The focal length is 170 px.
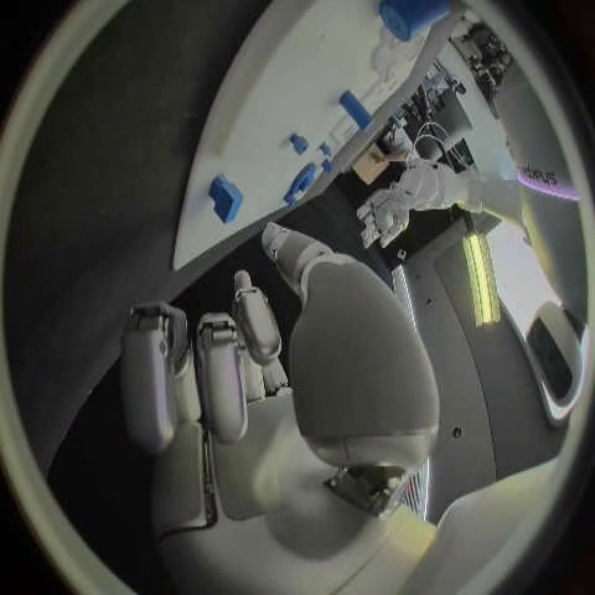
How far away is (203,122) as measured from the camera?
69 millimetres

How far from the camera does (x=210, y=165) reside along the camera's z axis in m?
0.092

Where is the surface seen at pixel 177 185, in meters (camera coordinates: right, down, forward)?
(-0.078, -0.061, 0.089)

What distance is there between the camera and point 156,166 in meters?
0.065

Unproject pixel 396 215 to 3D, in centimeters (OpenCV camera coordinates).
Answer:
(25.9, -16.6, 35.6)

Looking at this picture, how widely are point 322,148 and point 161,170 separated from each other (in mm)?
242

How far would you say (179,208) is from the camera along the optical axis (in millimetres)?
106

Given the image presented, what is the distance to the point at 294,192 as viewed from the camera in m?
0.283

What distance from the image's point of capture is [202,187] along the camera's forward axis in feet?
0.339

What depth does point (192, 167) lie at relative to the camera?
86mm

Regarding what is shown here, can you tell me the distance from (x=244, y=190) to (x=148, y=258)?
10.8 cm

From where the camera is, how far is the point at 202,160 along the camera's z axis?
0.274 ft

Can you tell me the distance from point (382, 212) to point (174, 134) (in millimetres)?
443

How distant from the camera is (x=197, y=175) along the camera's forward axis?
90 mm

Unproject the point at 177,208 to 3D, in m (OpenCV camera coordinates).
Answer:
(-0.089, -0.055, 0.105)
